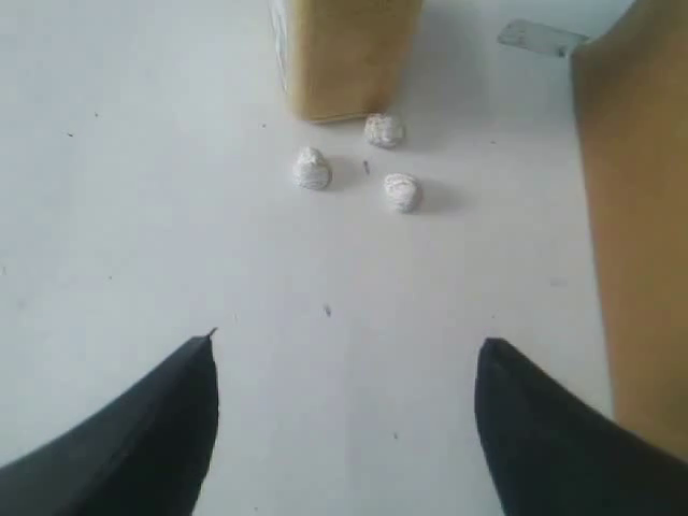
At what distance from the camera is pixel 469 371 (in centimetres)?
23.7

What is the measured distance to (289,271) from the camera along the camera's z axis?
243 millimetres

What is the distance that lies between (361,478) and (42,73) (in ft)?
0.79

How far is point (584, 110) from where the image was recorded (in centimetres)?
28.1

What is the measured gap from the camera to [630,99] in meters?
0.24

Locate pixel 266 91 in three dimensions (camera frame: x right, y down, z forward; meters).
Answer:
(-0.040, -0.073, 0.274)

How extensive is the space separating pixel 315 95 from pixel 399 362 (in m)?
0.13

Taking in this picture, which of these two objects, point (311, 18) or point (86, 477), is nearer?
point (86, 477)

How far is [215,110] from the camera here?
26.7 cm

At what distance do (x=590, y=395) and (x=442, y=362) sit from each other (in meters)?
0.07

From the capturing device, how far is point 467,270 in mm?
254

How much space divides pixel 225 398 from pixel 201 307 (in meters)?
0.04

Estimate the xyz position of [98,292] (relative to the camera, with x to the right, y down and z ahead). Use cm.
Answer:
(-10.6, 2.5, 23.0)

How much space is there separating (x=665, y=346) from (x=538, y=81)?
15.8 cm

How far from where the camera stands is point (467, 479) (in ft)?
0.73

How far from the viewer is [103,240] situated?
238 millimetres

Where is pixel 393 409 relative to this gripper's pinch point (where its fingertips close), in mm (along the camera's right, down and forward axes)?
(20, 43, 108)

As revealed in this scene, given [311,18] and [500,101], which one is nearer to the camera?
[311,18]

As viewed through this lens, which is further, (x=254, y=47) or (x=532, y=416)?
(x=254, y=47)

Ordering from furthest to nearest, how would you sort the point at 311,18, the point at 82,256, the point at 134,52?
1. the point at 134,52
2. the point at 82,256
3. the point at 311,18

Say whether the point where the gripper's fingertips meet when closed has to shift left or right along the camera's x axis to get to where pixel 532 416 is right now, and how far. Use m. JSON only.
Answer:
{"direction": "right", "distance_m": 0.030}

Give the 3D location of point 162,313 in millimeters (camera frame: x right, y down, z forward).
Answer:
(-78, 34, 231)

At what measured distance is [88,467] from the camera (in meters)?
0.07

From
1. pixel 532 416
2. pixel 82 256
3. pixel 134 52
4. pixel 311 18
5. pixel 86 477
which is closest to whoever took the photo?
pixel 86 477

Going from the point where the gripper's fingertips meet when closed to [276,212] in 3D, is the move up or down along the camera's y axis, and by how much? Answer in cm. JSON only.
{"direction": "up", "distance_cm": 4.2}

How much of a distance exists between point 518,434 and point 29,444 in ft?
0.64

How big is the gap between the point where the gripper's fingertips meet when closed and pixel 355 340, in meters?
0.12
